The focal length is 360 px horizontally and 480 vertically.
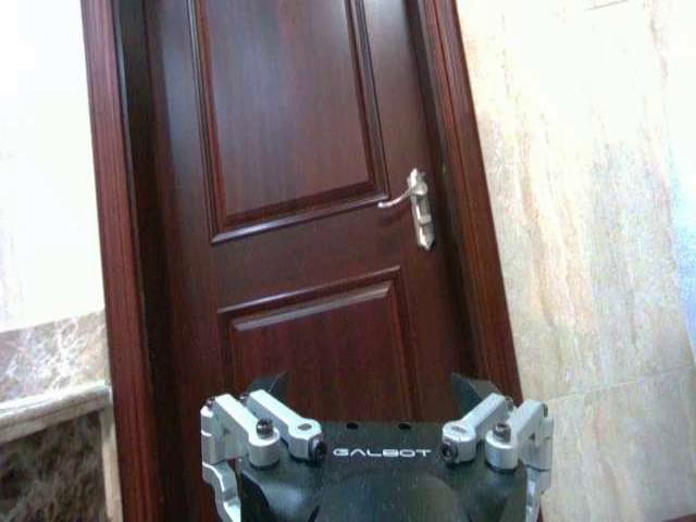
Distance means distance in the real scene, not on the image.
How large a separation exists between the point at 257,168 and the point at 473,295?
563 mm

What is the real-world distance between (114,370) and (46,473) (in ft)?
0.57

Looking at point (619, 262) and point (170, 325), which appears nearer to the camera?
point (619, 262)

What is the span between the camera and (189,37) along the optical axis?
0.93 meters

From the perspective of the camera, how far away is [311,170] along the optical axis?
87.9cm

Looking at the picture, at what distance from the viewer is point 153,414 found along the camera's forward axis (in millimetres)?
751

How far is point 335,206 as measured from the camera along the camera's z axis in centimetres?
86.7

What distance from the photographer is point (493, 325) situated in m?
0.72

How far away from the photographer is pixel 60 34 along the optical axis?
0.85 m

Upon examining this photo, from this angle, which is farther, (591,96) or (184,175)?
(184,175)

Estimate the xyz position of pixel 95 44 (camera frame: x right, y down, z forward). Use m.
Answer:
(-0.602, -0.386, 0.823)

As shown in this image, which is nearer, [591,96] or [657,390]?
[657,390]

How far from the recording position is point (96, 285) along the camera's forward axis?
0.77 metres

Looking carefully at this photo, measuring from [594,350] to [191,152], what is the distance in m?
0.98

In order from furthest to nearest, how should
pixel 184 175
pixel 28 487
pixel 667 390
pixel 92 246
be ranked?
pixel 184 175
pixel 92 246
pixel 667 390
pixel 28 487

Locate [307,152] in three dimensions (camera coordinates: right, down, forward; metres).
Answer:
(-0.114, -0.209, 0.884)

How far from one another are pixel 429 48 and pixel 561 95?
0.975 feet

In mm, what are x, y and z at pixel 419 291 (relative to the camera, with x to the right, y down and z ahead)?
(157, 49, 838)

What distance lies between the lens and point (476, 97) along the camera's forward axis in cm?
77.4

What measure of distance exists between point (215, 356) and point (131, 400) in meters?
0.18

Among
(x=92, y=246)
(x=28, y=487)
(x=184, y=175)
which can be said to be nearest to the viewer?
(x=28, y=487)

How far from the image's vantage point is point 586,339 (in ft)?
2.35

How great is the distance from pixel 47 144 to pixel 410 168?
2.798 feet
